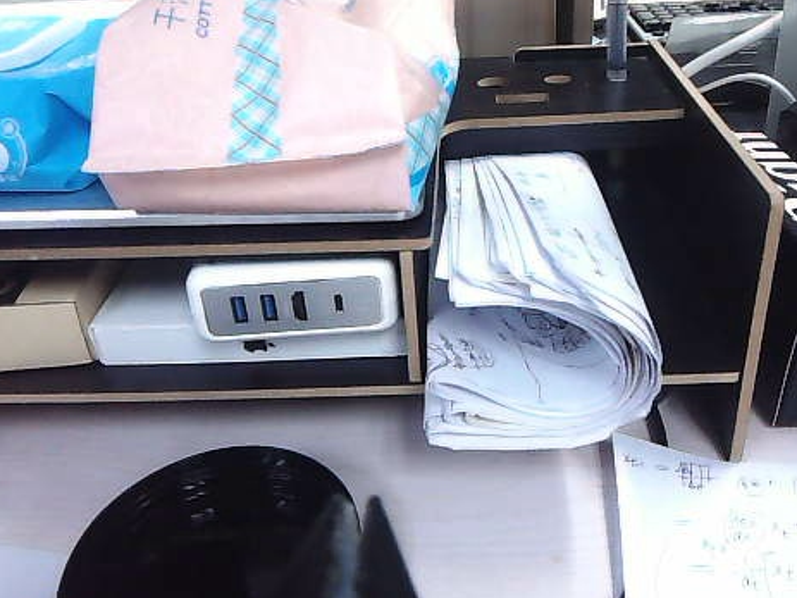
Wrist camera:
Q: Tell me how to nudge the arm so it's aiming right at the round black disc near [203, 535]. Round it.
A: Left 8 cm, then down 18 cm.
Q: Find the depth of the white USB hub near [291, 302]. Round it.
A: 30 cm.
Q: From the wrist camera, does the pink tissue pack near [279, 76] show up left or right of the gripper?
A: Left.
Q: Looking down the gripper's axis, how far ahead of the tips is the pink tissue pack near [279, 76]? Round it.
A: 18 cm.
